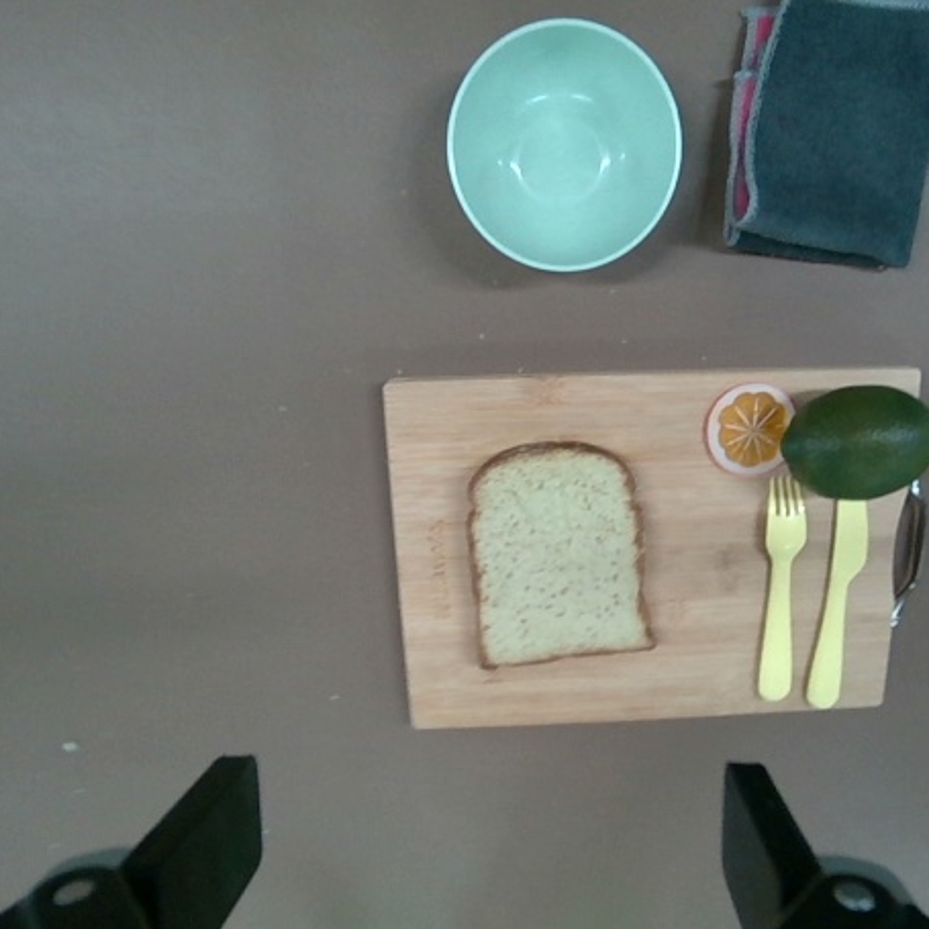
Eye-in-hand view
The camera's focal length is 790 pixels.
Robot, how far are your fingertips from the cutting board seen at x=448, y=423?
A) 8.0 cm B) 69.1 cm C) 33.6 cm D) 16.4 cm
C
Check whether the bread slice seen at x=556, y=542 sits less than 50 cm away from the jaw tips.
A) No B) Yes
B
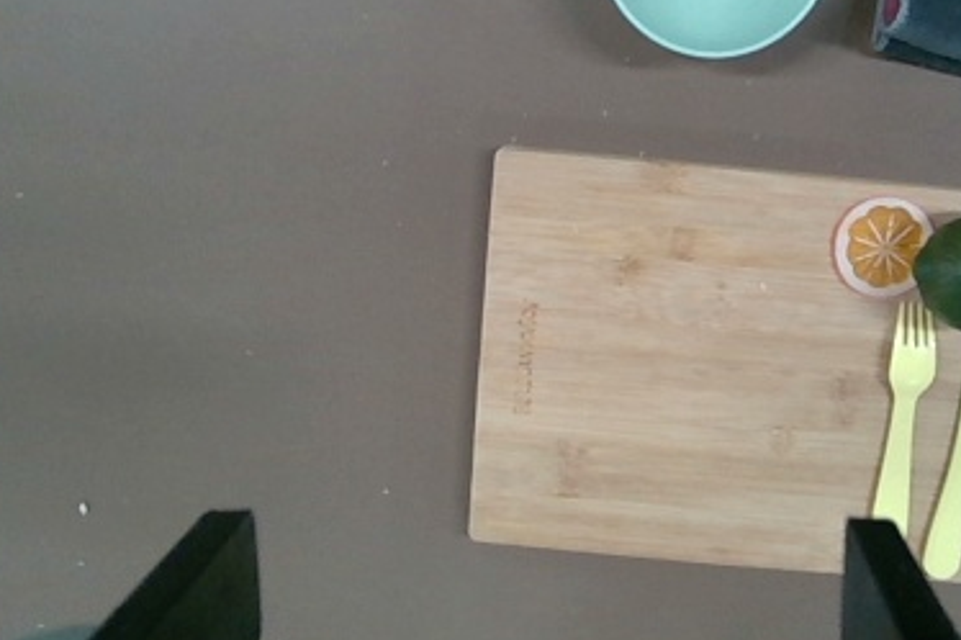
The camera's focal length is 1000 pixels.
Robot, how far are your fingertips from the cutting board seen at x=684, y=404?
A) 98.9 cm B) 150.9 cm C) 64.8 cm D) 42.5 cm
D
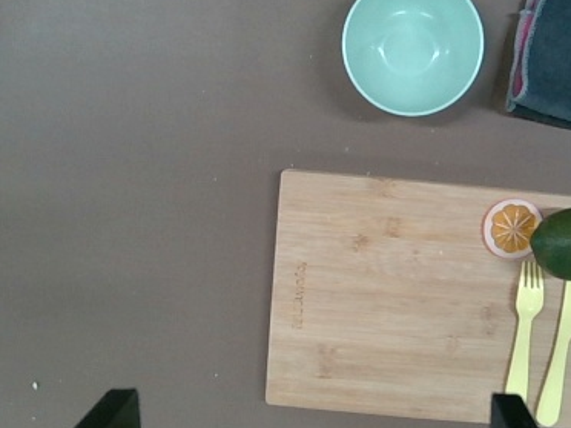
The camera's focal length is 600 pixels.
Robot, how far are your fingertips from the cutting board seen at x=395, y=318?
A) 110.7 cm B) 42.4 cm C) 26.3 cm D) 68.6 cm
B
